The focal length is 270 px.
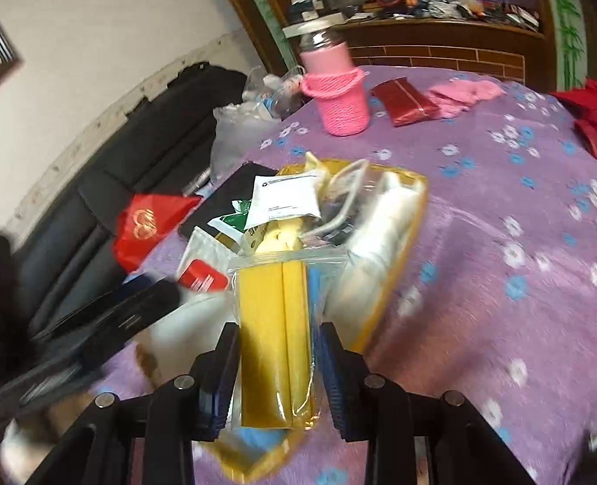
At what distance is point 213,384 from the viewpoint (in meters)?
0.073

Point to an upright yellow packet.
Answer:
[276,337]

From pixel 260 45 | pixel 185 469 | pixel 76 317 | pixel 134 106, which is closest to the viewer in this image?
pixel 185 469

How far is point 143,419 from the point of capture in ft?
0.192

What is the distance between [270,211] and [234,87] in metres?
1.225

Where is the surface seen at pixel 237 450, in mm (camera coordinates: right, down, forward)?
(-42, 149, 148)

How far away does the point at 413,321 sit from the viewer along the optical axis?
194 mm

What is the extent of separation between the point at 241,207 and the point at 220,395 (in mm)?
228

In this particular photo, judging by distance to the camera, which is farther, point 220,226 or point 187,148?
point 187,148

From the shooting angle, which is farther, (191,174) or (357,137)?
(191,174)

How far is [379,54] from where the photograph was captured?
92.0 centimetres

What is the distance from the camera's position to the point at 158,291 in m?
0.130

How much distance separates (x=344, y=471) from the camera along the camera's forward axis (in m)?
0.137

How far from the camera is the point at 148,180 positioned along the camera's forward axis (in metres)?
0.993

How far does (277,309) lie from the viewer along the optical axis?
121mm

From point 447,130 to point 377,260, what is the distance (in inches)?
10.81

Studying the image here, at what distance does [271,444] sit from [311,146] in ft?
1.269

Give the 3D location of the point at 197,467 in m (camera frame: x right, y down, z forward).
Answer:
(-0.085, 0.195, 0.162)
